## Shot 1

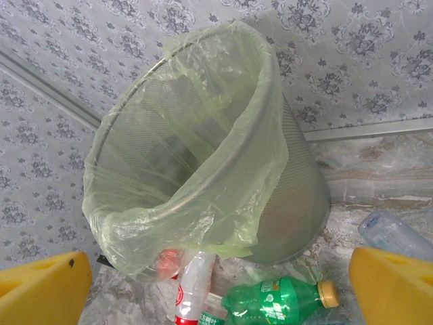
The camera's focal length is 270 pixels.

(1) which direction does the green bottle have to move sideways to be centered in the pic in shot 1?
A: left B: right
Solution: A
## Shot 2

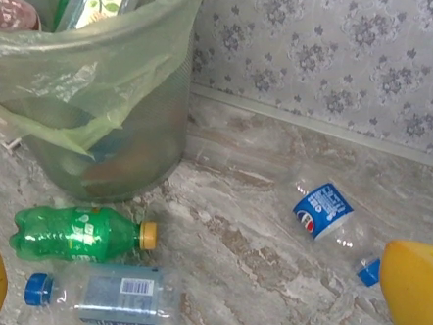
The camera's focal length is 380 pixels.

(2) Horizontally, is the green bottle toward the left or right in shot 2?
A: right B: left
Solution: B
